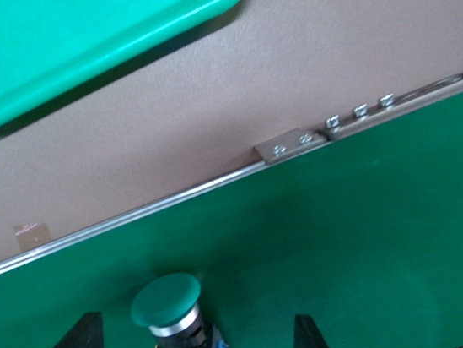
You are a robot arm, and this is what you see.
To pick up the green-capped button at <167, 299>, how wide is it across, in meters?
0.041 m.

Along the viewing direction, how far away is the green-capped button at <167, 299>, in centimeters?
18.1 cm.

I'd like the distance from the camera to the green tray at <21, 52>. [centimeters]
21.8 cm.

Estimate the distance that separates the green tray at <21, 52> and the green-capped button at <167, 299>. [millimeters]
191 mm.

